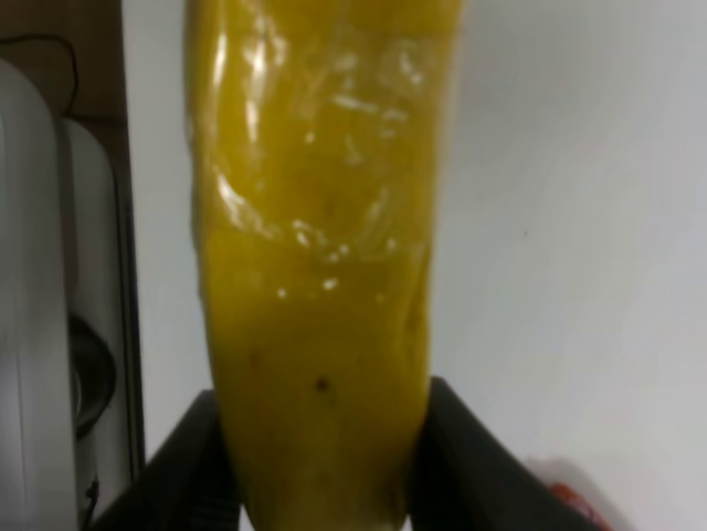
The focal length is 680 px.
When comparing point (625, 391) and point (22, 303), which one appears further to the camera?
point (22, 303)

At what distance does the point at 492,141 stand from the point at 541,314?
81 mm

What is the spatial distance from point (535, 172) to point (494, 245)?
3.8cm

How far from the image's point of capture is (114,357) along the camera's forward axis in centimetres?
58.5

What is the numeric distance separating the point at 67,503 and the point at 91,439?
0.110 m

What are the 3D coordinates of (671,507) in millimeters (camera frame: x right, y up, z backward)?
(143, -104, -314)

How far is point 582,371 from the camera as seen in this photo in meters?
0.308

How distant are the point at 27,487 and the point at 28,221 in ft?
0.562

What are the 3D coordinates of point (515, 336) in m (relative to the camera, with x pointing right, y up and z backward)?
(0.069, -0.025, -0.303)

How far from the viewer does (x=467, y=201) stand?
0.300m

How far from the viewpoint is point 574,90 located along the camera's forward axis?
12.08 inches

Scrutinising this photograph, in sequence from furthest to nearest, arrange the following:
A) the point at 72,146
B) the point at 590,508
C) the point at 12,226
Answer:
the point at 72,146 → the point at 12,226 → the point at 590,508

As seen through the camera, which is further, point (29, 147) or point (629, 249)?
point (29, 147)

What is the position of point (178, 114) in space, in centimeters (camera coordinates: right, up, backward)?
(-7.3, 6.7, -27.5)

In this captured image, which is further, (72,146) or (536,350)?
(72,146)

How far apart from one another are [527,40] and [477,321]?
12.7 centimetres

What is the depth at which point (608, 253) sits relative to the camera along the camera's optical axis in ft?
1.015

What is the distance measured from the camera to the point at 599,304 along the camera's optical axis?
0.309 metres

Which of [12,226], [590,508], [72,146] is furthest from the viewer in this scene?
[72,146]

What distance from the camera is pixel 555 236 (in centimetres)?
30.6

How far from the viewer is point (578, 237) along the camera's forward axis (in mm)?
307

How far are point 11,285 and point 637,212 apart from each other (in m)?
0.378

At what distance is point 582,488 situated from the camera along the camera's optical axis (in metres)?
0.307
